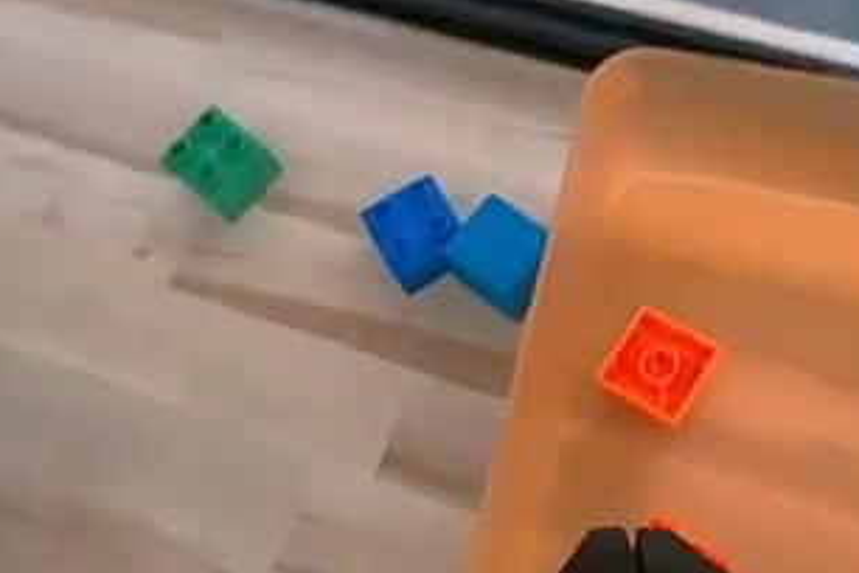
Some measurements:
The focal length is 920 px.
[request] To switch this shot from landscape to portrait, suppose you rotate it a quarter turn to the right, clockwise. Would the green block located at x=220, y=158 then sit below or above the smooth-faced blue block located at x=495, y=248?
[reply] Above
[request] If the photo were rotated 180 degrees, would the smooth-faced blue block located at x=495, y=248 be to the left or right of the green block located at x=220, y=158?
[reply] Left
